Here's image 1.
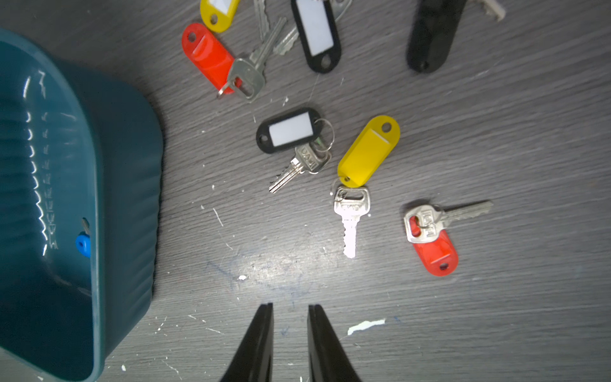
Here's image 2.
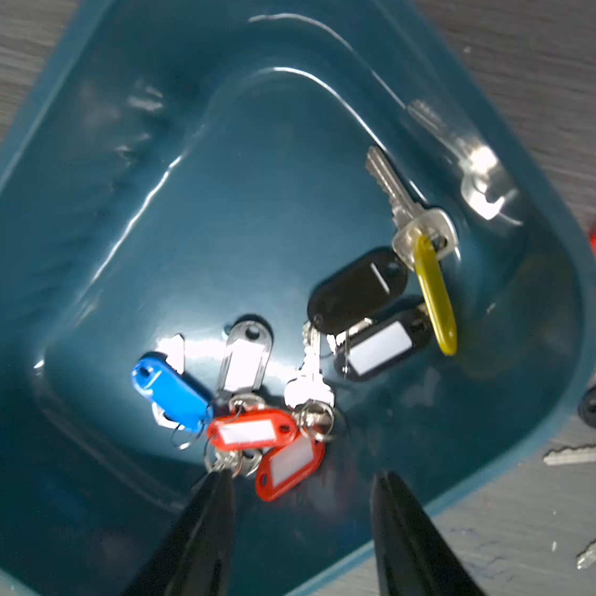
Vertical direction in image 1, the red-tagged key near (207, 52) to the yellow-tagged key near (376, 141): down.
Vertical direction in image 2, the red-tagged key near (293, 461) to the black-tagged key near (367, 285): up.
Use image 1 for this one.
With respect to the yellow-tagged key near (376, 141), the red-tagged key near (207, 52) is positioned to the left in the frame.
